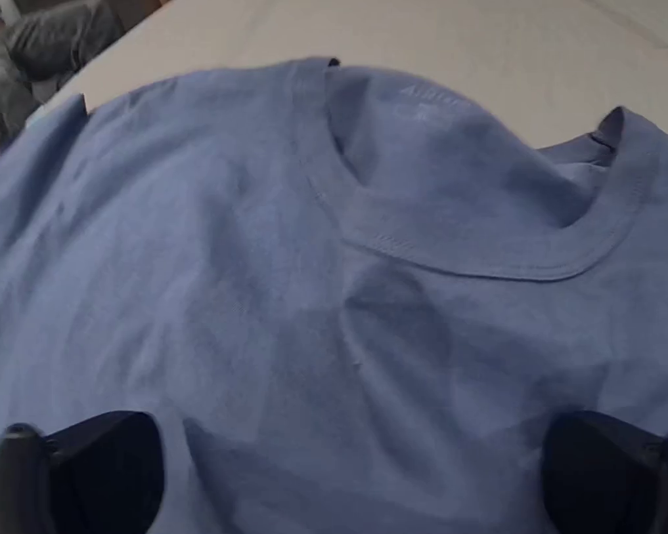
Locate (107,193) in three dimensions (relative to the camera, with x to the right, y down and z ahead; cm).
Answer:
(-12.5, -3.8, 17.9)

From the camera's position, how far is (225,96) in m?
0.19

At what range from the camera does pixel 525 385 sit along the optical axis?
9.3cm

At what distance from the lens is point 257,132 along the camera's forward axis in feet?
0.55

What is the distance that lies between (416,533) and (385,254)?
84 mm

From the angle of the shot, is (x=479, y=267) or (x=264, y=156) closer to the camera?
(x=479, y=267)

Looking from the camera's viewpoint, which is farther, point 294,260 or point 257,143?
point 257,143

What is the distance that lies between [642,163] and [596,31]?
163 mm

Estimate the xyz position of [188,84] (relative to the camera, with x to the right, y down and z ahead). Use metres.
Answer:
(-0.095, -0.115, 0.208)

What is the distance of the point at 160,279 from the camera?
0.451ft

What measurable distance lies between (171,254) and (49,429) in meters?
0.10

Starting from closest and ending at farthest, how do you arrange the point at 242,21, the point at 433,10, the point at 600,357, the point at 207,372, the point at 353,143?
the point at 600,357 < the point at 207,372 < the point at 353,143 < the point at 433,10 < the point at 242,21

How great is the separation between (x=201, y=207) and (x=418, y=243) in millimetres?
91

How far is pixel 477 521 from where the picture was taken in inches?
3.06

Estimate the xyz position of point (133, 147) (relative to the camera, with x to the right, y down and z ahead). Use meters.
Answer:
(-0.116, -0.067, 0.188)

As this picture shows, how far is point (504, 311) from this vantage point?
0.10m

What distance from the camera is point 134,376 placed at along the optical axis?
0.12 meters

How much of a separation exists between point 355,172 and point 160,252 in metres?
0.09

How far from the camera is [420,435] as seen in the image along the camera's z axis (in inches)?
3.65

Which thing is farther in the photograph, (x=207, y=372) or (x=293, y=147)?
(x=293, y=147)

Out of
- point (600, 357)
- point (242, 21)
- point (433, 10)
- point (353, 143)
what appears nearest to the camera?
point (600, 357)

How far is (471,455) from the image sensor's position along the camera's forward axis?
0.09 m

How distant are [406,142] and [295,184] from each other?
46 millimetres
